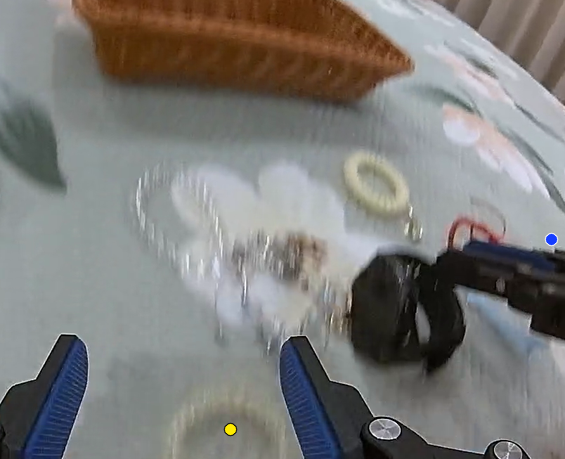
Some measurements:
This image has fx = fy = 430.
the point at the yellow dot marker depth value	0.154 m.
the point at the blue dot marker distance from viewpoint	0.385 m.
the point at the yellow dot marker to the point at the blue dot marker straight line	0.383 m.
